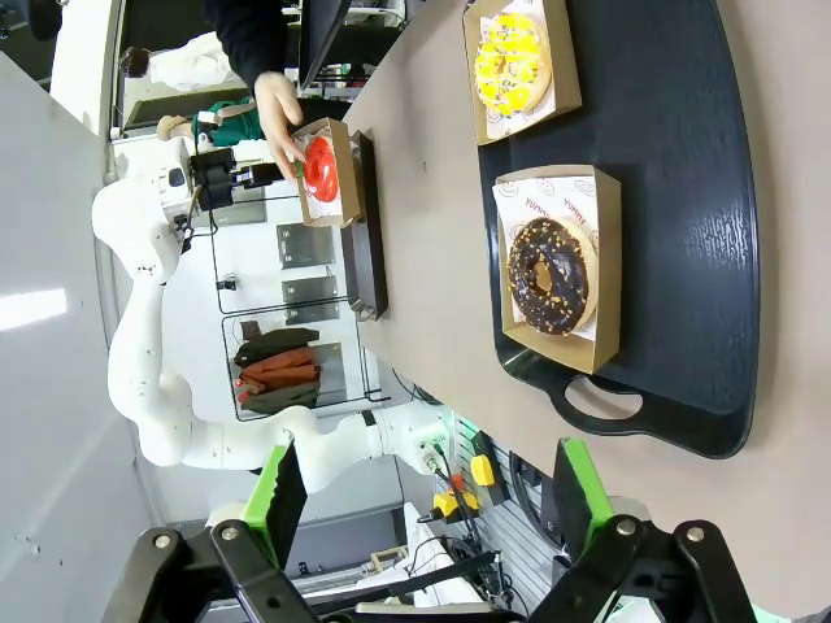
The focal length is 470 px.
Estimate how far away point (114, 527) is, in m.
2.848
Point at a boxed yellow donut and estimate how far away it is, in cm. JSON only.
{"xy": [521, 52], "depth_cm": 32.5}
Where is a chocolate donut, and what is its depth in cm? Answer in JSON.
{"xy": [558, 301], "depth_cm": 34.1}
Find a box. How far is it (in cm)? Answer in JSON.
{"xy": [581, 353], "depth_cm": 33.1}
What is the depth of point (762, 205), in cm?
20.3
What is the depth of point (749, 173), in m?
0.199
